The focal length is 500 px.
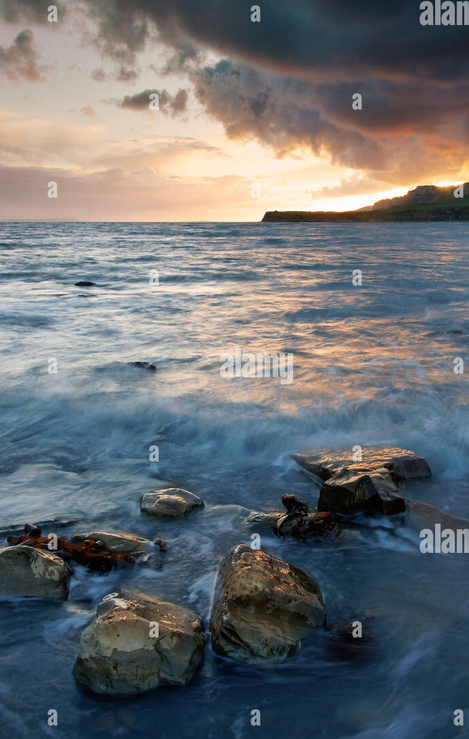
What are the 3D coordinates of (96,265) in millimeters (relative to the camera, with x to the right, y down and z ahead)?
(-8891, -6673, 32967)

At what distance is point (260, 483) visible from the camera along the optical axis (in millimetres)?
5760

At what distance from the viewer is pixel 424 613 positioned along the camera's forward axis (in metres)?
3.52

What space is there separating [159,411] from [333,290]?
45.7 ft

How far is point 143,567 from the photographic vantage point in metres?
4.09

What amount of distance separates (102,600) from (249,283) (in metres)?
21.7

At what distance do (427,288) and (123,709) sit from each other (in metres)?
18.4

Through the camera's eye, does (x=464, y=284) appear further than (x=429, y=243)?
No

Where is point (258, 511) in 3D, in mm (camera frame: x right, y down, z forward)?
(247, 1472, 5066)

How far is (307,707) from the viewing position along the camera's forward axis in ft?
9.25

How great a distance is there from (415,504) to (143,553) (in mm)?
2638

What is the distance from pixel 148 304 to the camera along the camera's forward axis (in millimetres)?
18261

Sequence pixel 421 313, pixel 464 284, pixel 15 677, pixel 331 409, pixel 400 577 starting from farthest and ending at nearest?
pixel 464 284
pixel 421 313
pixel 331 409
pixel 400 577
pixel 15 677

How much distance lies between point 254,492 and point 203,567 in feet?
5.09

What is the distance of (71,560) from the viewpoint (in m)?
4.14

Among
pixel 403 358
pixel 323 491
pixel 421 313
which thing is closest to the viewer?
pixel 323 491

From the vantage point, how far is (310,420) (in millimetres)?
7288

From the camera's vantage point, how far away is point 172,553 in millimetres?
4263

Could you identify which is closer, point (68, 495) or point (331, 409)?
point (68, 495)

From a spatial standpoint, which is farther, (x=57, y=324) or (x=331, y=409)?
(x=57, y=324)

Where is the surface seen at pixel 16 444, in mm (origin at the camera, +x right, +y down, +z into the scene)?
(-2998, 1047, 6932)

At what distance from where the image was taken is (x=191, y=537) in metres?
4.51

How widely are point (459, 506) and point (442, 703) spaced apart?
7.88 feet
